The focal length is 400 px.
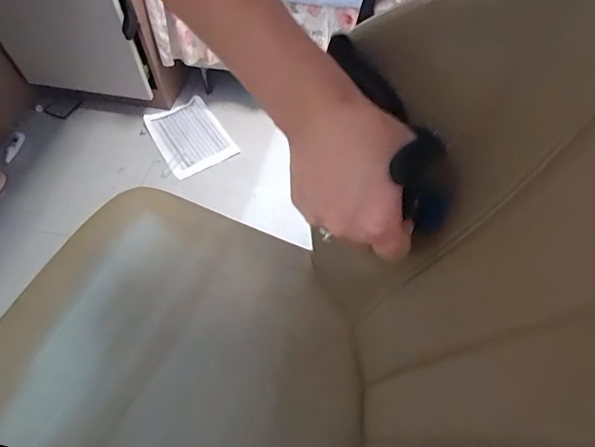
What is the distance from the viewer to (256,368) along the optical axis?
450 millimetres

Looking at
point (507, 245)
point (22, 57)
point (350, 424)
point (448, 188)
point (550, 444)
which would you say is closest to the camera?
point (550, 444)

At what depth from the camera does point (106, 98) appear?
1.321 metres

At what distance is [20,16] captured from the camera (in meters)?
0.787

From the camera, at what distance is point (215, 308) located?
1.503 feet

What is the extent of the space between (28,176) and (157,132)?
0.429 metres

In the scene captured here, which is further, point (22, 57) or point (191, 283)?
point (22, 57)

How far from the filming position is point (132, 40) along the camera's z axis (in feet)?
3.405

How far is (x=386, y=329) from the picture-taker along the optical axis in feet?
1.153

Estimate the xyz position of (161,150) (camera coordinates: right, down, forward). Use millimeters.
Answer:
(-420, -226, 1194)

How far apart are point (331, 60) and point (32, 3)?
89.6 cm

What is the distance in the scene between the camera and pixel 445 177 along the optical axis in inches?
9.95

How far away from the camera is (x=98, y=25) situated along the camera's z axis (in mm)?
1029

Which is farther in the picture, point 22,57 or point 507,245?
point 22,57

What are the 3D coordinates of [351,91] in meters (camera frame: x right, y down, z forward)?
(0.030, -0.074, 0.227)

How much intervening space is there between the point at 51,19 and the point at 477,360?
42.14 inches

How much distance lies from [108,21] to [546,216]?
1.203m

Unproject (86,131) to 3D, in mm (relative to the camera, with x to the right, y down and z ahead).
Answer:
(-720, -313, 1299)

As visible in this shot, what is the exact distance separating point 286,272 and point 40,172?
112.3 cm

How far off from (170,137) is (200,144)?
0.108 m

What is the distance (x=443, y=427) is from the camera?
10.36 inches

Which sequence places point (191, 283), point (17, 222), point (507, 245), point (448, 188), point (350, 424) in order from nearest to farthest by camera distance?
point (507, 245) < point (448, 188) < point (350, 424) < point (191, 283) < point (17, 222)
